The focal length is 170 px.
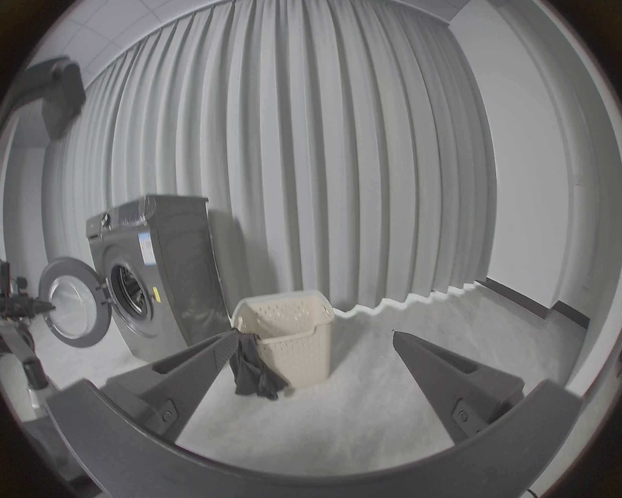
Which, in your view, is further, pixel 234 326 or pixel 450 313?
pixel 450 313

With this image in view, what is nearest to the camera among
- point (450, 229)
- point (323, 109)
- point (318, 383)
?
point (318, 383)

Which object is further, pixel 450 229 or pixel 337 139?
pixel 450 229

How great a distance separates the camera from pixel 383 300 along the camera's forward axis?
1201 mm

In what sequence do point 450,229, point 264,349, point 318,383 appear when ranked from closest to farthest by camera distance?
1. point 264,349
2. point 318,383
3. point 450,229

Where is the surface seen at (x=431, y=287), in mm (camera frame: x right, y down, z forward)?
(934, 308, 1129)

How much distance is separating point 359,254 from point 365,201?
13.65 inches

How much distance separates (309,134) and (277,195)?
0.401 m

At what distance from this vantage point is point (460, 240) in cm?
105.2

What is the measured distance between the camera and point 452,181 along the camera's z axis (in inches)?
36.85

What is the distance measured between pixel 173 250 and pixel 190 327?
0.335 meters

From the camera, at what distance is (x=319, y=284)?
3.471 feet

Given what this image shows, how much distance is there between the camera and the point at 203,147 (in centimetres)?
84.2

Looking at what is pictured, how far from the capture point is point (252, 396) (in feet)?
1.811

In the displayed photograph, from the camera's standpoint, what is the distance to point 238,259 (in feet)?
3.544

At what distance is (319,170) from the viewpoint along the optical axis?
0.930m

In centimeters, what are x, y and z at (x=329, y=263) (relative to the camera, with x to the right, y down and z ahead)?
(11.7, 9.7, 107.9)

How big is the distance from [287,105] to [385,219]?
94.2 cm

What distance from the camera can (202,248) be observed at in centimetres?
74.8

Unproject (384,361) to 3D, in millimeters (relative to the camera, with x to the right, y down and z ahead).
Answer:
(363, 565, 704)

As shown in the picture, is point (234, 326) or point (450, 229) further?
point (450, 229)

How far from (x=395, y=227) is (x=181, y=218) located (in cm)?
118.7

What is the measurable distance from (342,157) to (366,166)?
0.533ft
